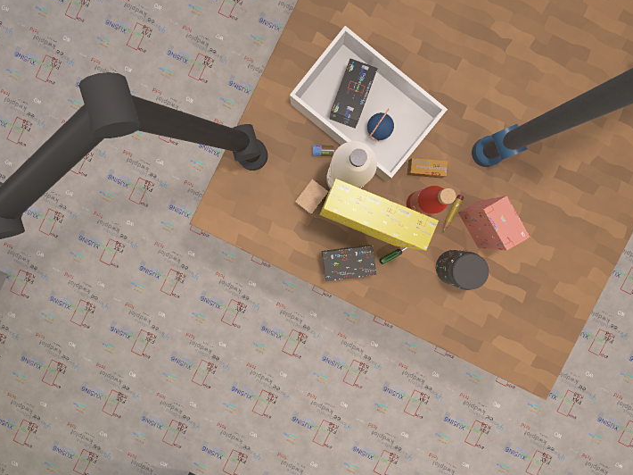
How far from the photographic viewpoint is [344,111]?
3.334 feet

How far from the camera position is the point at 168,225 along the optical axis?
6.470 feet

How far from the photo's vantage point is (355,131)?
3.564 feet

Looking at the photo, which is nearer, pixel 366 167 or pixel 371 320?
pixel 366 167

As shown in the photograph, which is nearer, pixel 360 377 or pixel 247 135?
pixel 247 135

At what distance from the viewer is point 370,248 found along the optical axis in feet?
3.34

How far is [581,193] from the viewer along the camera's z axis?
110.1cm

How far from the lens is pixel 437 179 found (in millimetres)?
1094

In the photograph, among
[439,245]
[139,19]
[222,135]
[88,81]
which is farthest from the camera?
[139,19]

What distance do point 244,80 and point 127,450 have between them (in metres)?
1.76

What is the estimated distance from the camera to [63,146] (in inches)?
21.40

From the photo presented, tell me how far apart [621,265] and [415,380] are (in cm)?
105.0

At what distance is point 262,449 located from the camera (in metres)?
1.99

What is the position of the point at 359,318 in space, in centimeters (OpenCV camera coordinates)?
(19.5, 36.4, 199.2)

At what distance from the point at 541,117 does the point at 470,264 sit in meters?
0.33

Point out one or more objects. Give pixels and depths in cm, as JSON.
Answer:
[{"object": "bottle", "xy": [431, 199], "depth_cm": 92.0}, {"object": "box", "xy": [427, 168], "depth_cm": 105.4}]

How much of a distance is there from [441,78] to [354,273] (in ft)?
1.72

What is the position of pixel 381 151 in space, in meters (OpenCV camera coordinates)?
(0.158, -0.210, 1.088)
